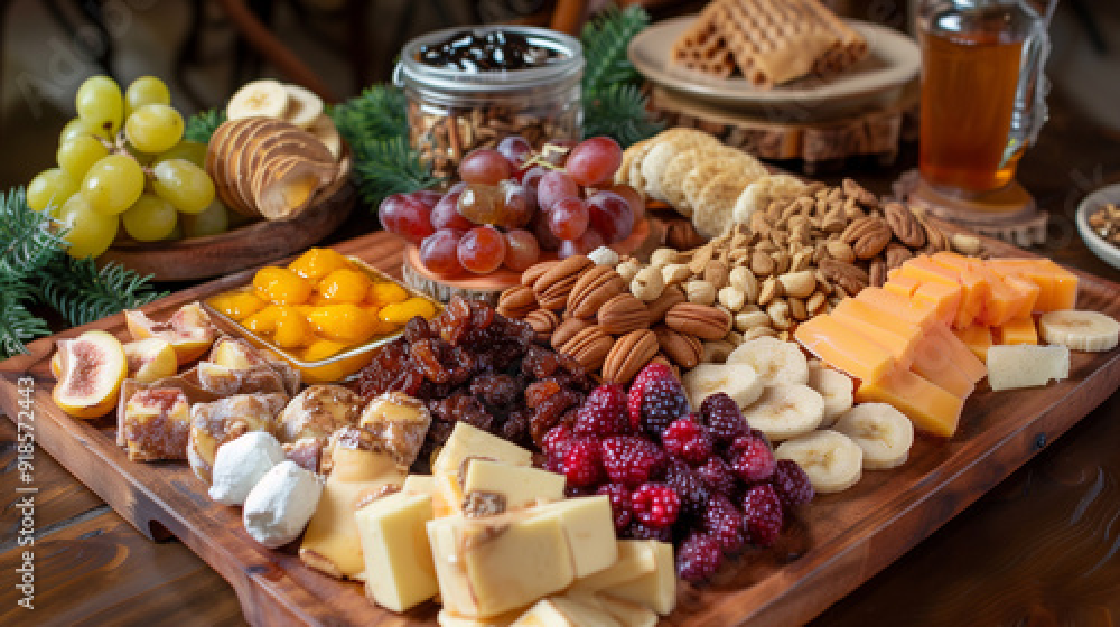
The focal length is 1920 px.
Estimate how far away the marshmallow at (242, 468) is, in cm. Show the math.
Opposite edges: (270, 433), (210, 497)
True span ≈ 3.6 cm
Span in pixels = √((270 − 210)² + (497 − 433)²) = 88 px
Depth = focal length × true span / span in pixels = 1920 × 3.6 / 88 = 78.5 cm
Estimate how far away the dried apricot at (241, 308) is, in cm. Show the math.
Opposite edges: (211, 306), (266, 302)
True span ≈ 2.6 cm
Span in pixels = √((266 − 211)² + (306 − 302)²) = 55 px
Depth = focal length × true span / span in pixels = 1920 × 2.6 / 55 = 90.8 cm
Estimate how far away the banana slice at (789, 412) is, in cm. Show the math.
Opposite edges: (743, 412), (824, 412)
True span ≈ 3.5 cm
Span in pixels = 824 − 743 = 81 px
Depth = focal length × true span / span in pixels = 1920 × 3.5 / 81 = 83.0 cm
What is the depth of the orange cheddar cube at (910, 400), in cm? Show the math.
Opposite edges: (863, 382), (956, 430)
True span ≈ 4.6 cm
Span in pixels = √((956 − 863)² + (430 − 382)²) = 105 px
Depth = focal length × true span / span in pixels = 1920 × 4.6 / 105 = 84.1 cm
